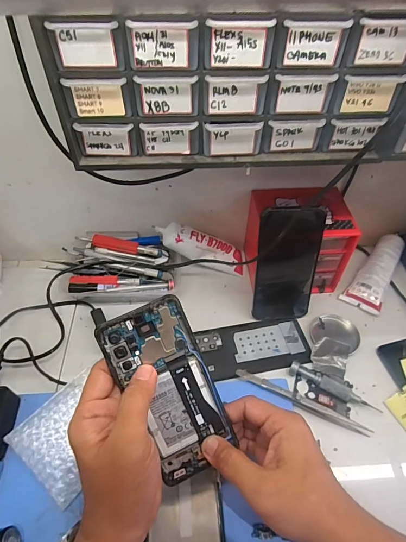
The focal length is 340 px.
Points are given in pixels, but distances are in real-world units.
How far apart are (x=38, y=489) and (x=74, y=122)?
342 mm

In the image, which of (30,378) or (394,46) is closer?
(394,46)

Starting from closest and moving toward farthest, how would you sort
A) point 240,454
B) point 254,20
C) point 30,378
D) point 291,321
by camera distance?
point 254,20
point 240,454
point 30,378
point 291,321

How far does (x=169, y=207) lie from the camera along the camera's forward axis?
1.643 feet

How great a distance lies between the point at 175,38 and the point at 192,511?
40.3 centimetres

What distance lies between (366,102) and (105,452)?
34.1 cm

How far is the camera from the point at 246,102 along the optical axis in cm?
28.6

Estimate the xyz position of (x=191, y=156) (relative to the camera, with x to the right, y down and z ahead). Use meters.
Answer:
(-0.011, -0.106, 0.318)

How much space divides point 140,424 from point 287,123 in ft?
0.898

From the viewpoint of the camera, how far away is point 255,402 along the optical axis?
0.313m

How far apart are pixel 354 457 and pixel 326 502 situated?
133 mm

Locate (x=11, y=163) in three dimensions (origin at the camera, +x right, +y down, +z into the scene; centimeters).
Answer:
(-24.8, -13.9, 44.3)

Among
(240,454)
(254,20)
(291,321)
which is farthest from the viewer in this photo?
(291,321)

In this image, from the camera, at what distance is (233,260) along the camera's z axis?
530 millimetres

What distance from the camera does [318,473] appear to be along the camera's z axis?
0.268 meters

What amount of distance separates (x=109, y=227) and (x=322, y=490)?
0.421 m

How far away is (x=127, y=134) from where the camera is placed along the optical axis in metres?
0.299

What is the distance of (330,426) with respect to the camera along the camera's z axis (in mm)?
387

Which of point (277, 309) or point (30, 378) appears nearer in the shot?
point (30, 378)

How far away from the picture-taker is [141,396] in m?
0.257

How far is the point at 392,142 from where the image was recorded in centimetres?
31.2

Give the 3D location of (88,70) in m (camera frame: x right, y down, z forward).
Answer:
(-0.087, -0.153, 0.261)

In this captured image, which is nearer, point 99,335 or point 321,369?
point 99,335
